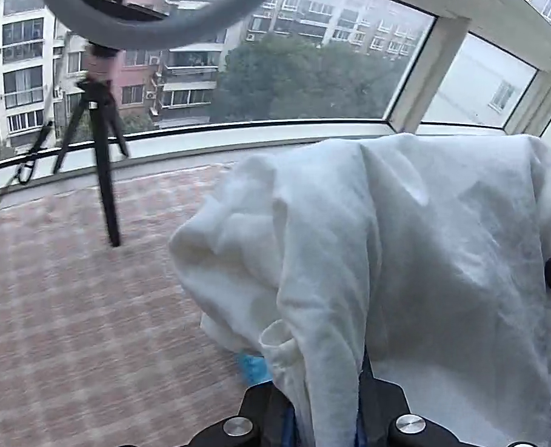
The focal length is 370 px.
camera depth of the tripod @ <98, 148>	35.6cm.
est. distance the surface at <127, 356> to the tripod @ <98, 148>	21.0cm.
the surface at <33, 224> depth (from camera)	39.8cm.
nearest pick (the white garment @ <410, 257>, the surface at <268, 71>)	The white garment @ <410, 257>.
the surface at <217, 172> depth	55.3cm.
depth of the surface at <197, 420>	29.0cm.
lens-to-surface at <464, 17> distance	59.9cm.
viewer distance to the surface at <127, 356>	32.1cm.
